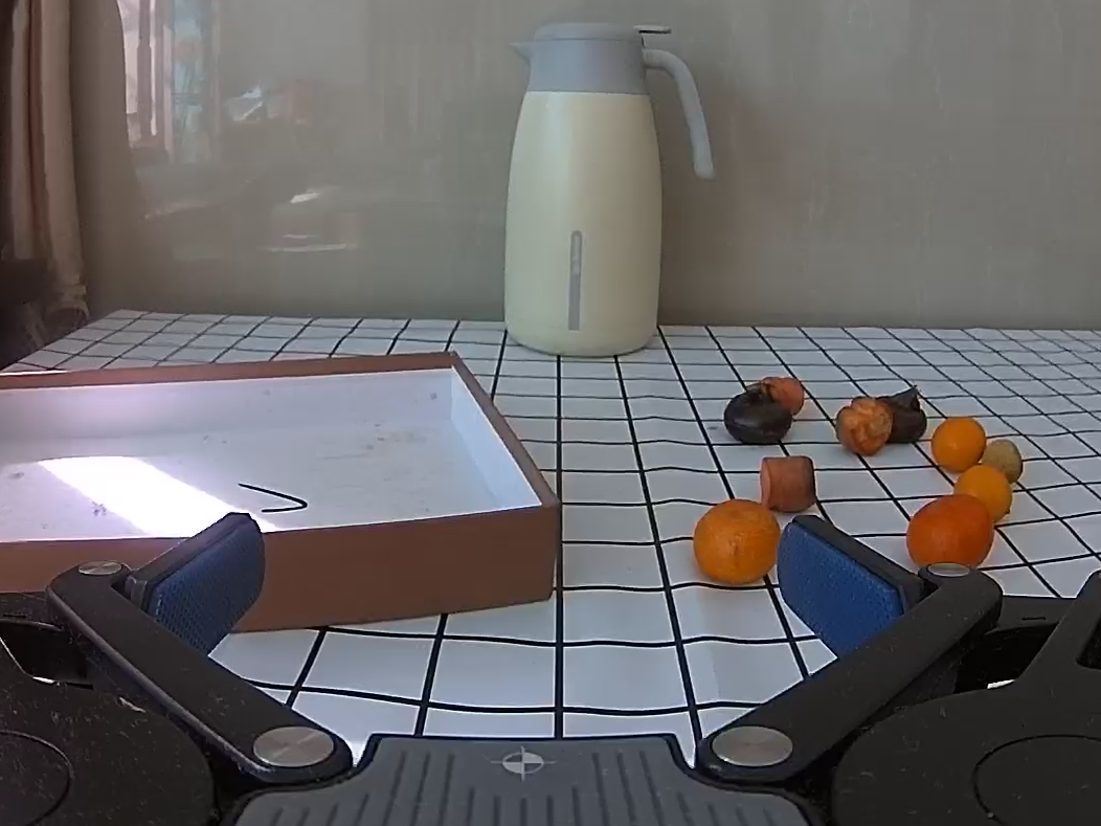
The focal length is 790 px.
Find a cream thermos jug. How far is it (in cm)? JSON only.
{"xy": [585, 187], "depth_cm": 61.4}
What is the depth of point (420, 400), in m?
0.502
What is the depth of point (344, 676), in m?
0.267
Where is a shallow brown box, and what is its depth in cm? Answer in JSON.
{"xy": [387, 486], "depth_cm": 41.7}
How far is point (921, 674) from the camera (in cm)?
6.9
